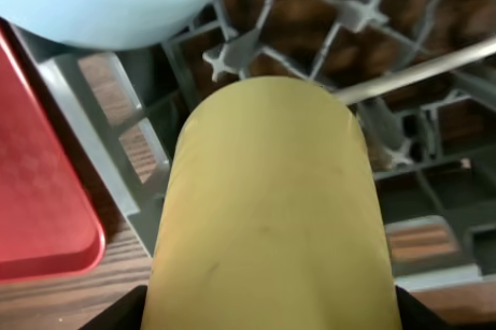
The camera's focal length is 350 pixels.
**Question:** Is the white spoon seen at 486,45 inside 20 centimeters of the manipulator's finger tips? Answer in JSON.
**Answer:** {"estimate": true}

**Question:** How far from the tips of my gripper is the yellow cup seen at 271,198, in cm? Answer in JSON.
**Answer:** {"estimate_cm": 3.3}

